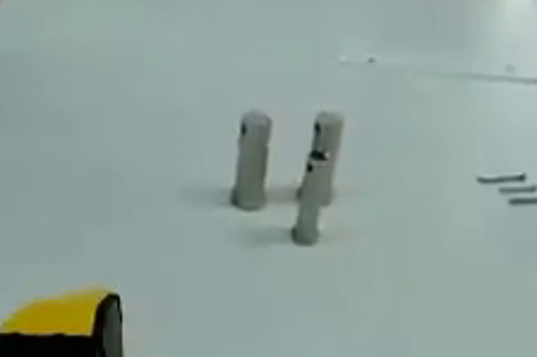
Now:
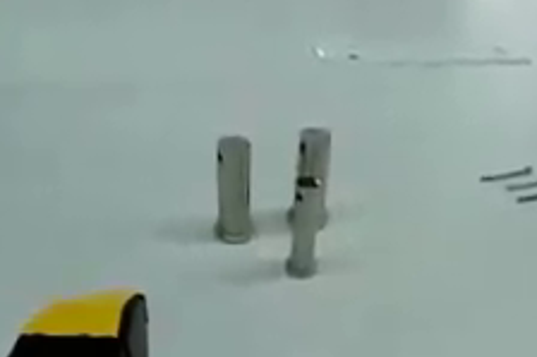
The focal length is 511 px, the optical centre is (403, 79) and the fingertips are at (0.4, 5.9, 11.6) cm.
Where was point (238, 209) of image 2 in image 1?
[254, 180]
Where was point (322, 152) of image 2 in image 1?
[335, 134]
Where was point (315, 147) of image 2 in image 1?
[328, 129]
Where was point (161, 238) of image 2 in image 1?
[178, 200]
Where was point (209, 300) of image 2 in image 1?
[217, 262]
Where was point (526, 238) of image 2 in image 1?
[517, 236]
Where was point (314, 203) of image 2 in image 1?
[321, 178]
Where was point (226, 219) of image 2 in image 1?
[242, 188]
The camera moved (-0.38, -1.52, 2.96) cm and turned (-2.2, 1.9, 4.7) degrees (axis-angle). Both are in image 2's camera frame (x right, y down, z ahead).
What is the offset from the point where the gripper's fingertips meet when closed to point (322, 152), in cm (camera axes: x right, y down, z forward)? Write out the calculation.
In image 1: (335, 134)
Lens distortion: small
Corrected for the turn = (335, 134) rotated by (2.2, -1.9, -4.7) degrees = (322, 121)
Disparity in y = 121 - 152 = -31 px
Pixels from centre = 121 - 79 = 42 px
Depth = (focal length * move down - pixels from centre * move ahead) / disparity = (511 * (-1.52) - 42 * 2.96) / (-31) = (-776.72 - 124.32) / (-31) = -901.04 / (-31) = 29.1 cm
Right of the camera = (x - centre x) * depth / focal length = (322 - 403) * 29.1 / 511 = -4.6 cm
Down from the camera = (y - centre y) * depth / focal length = (152 - 79) * 29.1 / 511 = 4.2 cm
From the fingertips = (right, down, depth) - fingertips = (-4.6, 4.2, 29.1) - (0.4, 5.9, 11.6) = (-5.0, -1.7, 17.5) cm
If I closed now, would that point be between the fingertips? no
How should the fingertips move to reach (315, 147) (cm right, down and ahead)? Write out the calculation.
In image 1: (328, 129)
Lens distortion: small
Corrected for the turn = (328, 129) rotated by (2.2, -1.9, -4.7) degrees = (314, 116)
Disparity in y = 116 - 147 = -31 px
Pixels from centre = 116 - 79 = 37 px
Depth = (focal length * move down - pixels from centre * move ahead) / disparity = (511 * (-1.52) - 37 * 2.96) / (-31) = (-776.72 - 109.52) / (-31) = -886.24 / (-31) = 28.6 cm
Right of the camera = (x - centre x) * depth / focal length = (315 - 403) * 28.6 / 511 = -4.9 cm
Down from the camera = (y - centre y) * depth / focal length = (147 - 79) * 28.6 / 511 = 3.8 cm
From the fingertips = (right, down, depth) - fingertips = (-4.9, 3.8, 28.6) - (0.4, 5.9, 11.6) = (-5.3, -2.1, 17.0) cm
If I closed now, would that point be between the fingertips? no
